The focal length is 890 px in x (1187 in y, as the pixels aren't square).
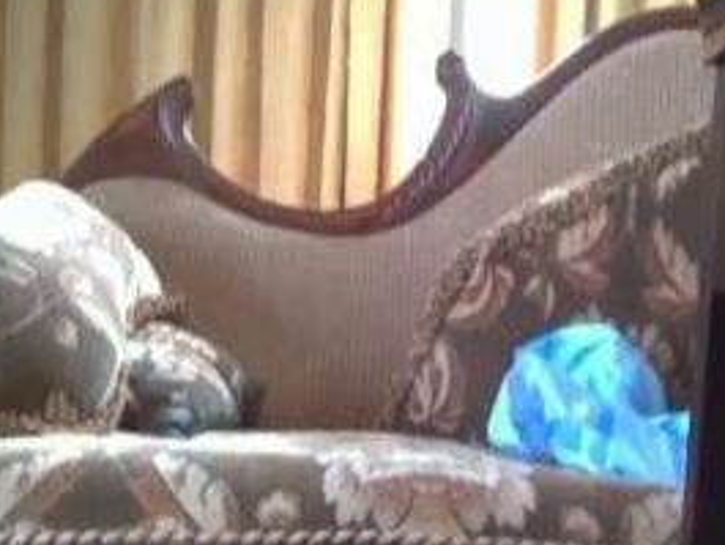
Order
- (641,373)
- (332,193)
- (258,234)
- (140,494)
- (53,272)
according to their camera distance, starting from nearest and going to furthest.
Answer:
(140,494) → (53,272) → (641,373) → (258,234) → (332,193)

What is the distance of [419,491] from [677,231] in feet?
2.653

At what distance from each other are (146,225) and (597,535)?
1181mm

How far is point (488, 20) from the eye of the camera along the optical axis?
244.0cm

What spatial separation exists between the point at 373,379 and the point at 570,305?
41.7 centimetres

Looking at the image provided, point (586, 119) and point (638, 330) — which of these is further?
point (586, 119)

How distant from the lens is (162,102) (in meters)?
1.943

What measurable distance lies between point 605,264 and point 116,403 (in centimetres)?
83.8

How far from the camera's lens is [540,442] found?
1.257 metres

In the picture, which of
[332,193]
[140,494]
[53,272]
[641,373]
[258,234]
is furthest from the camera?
[332,193]

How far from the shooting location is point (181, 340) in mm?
1618

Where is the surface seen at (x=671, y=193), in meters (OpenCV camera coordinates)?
(0.561, -0.107, 1.584)

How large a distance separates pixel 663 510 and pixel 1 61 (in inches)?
83.98

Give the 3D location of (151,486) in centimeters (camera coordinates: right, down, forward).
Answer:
(-22.6, 17.4, 96.5)

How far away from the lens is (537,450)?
125.3 centimetres

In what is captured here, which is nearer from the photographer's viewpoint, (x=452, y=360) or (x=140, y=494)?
(x=140, y=494)

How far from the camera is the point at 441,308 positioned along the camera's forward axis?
154.8 cm

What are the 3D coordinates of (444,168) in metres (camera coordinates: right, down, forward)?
(0.178, -0.163, 1.904)

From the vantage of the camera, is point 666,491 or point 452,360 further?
point 452,360

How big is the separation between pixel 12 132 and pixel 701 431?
2269 mm

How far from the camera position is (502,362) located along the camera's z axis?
1.480m

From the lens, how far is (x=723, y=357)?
0.567 metres

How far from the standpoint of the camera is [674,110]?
5.992ft
